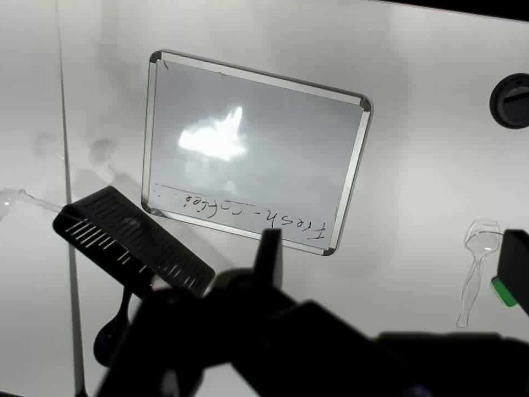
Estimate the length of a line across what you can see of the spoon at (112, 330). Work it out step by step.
Physical span ~ 11.7 cm
Edges: (98, 361), (130, 291)
Apparent span = sqrt((130 - 98)**2 + (361 - 291)**2) = 77 px
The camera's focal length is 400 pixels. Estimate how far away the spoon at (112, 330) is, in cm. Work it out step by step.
Distance from the camera = focal length * physical span / apparent span = 400 * 11.7 / 77 = 60.8 cm
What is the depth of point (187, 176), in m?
0.699
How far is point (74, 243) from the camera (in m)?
0.648
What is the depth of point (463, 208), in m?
0.661
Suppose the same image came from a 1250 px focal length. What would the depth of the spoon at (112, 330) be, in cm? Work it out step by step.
Distance from the camera = focal length * physical span / apparent span = 1250 * 11.7 / 77 = 189.9 cm
